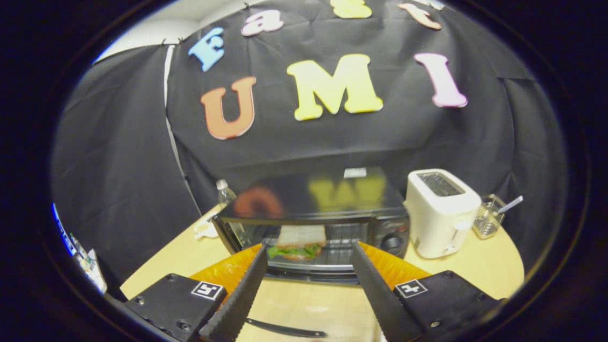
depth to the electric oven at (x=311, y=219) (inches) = 10.0
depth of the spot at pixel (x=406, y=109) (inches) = 22.8
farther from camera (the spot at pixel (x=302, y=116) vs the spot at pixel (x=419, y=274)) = spot at pixel (x=302, y=116)
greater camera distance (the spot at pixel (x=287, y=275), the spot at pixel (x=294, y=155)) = spot at pixel (x=294, y=155)
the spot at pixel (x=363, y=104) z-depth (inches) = 24.9
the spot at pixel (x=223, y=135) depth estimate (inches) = 32.0
